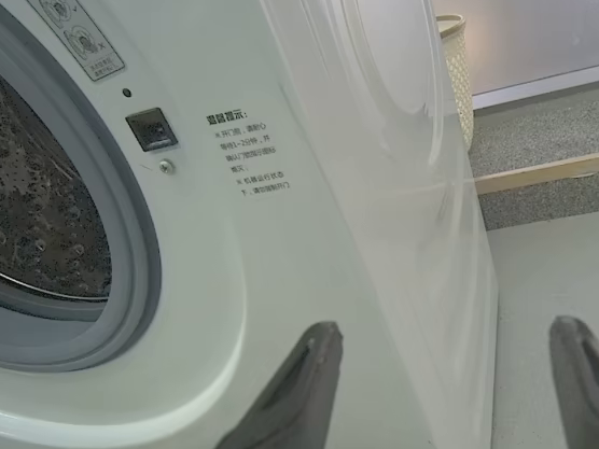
(1) Please compare pixel (345, 241) and pixel (161, 241) and say which is nearer to the camera.
A. pixel (161, 241)
B. pixel (345, 241)
Solution: B
(2) Please compare pixel (294, 445) and the white washing machine at pixel (318, 284) and say which is nearer to the camera.
A. the white washing machine at pixel (318, 284)
B. pixel (294, 445)
Solution: B
(3) Please compare pixel (147, 85) and pixel (425, 296) and say which is nearer to the camera.
A. pixel (147, 85)
B. pixel (425, 296)
Solution: A
(4) Tell me how far it is between the white washing machine at pixel (318, 284) and pixel (147, 85).
A. 5.7 inches
B. 11.6 inches
C. 2.8 inches
Solution: A
